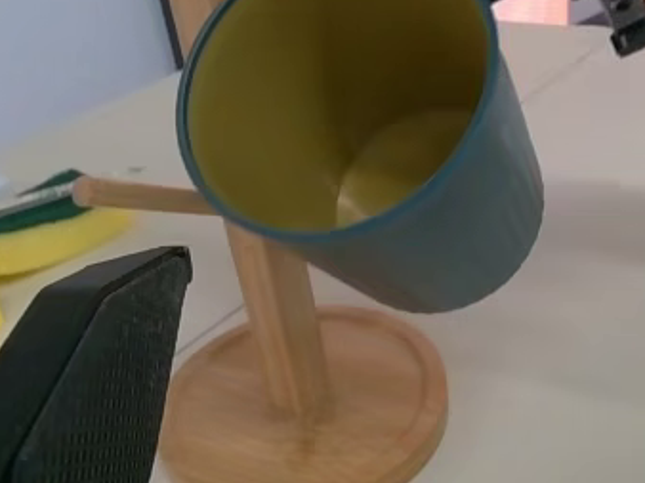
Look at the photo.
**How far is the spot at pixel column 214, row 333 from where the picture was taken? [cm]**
Around 39.4cm

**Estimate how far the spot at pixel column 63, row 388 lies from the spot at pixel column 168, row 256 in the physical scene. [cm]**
Around 3.3cm

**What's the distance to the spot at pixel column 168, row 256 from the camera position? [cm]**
Around 9.9cm

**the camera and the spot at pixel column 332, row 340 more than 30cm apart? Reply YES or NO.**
YES

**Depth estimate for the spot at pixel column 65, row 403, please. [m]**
Around 0.068m

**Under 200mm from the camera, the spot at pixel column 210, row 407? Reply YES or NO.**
NO

